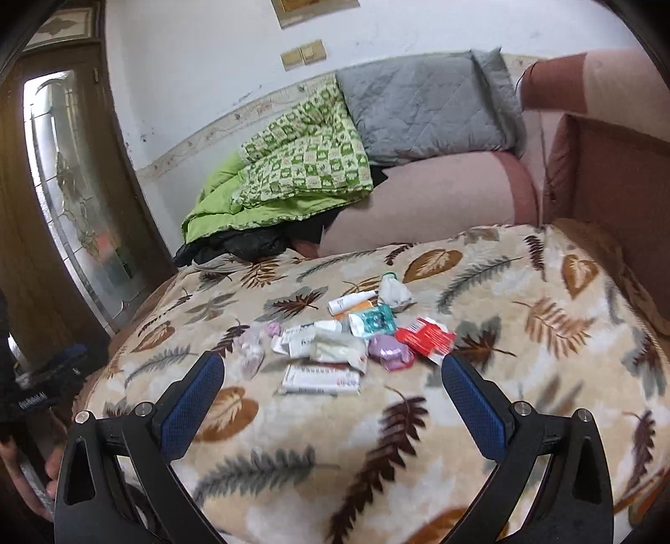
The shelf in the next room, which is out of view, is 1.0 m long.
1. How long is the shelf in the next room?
1.0 m
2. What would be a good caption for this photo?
A two-fingered gripper faces a small pile of packets and wrappers on a leaf-patterned cloth.
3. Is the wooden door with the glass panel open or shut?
The door looks shut.
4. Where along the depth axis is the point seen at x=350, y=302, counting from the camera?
19.7 inches
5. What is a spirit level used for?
It is used to check whether a surface is perfectly horizontal or vertical.
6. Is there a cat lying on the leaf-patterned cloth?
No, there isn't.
